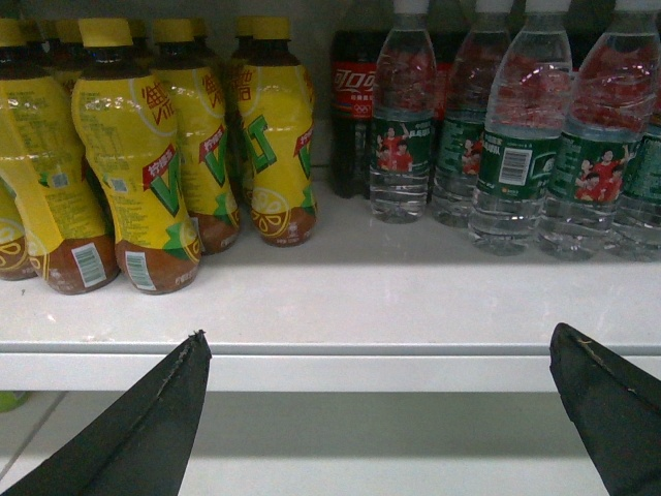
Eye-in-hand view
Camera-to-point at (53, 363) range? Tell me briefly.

Looks like 29.8cm.

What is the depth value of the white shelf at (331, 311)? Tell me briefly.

33.6cm from the camera.

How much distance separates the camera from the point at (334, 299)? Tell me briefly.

Approximately 35.0cm.

